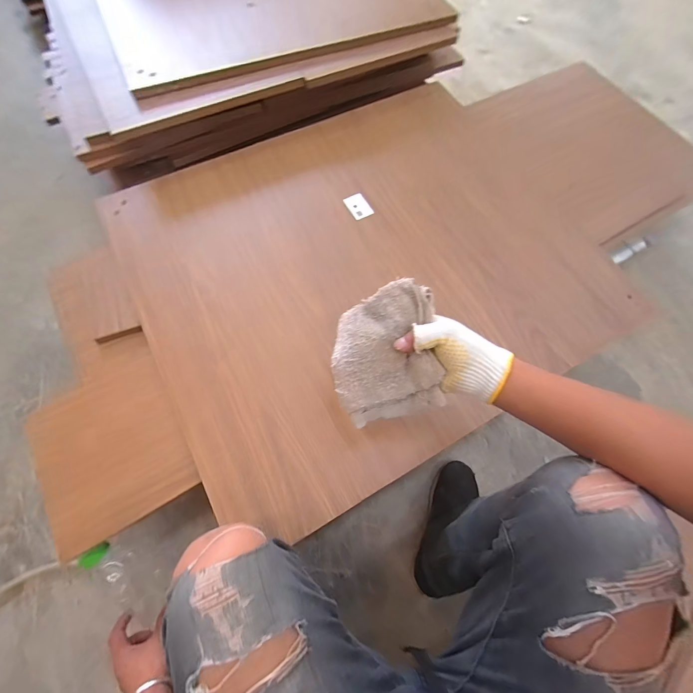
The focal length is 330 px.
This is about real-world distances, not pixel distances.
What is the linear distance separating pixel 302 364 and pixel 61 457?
1.319 feet

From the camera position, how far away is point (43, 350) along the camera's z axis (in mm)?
799

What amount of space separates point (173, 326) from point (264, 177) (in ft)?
1.216

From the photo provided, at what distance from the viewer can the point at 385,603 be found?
63.2cm

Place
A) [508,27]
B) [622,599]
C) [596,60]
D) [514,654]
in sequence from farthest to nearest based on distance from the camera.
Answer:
[508,27]
[596,60]
[514,654]
[622,599]

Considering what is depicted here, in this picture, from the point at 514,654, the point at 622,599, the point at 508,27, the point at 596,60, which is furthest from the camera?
the point at 508,27

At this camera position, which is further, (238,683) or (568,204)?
(568,204)

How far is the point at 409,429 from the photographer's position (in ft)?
1.746

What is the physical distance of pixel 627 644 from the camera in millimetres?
286

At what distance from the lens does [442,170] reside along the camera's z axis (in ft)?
2.360

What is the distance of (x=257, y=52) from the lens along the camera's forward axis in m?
0.698

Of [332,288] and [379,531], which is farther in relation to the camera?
[379,531]

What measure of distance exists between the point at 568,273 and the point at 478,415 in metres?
0.354

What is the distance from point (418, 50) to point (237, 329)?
0.793m

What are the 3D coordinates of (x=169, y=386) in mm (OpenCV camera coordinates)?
(-289, 66, 535)

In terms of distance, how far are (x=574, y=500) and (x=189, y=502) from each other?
2.256ft

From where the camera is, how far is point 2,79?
107.3 cm

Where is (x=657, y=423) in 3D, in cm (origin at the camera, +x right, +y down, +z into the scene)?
(29.2, 7.2, 30.8)

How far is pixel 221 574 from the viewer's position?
32.2cm

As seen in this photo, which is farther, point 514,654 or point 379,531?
point 379,531

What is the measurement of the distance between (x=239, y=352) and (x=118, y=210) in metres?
0.399

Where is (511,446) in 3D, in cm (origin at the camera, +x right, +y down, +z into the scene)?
(38.1, 23.2, 75.7)

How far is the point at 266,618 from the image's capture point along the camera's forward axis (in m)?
0.323
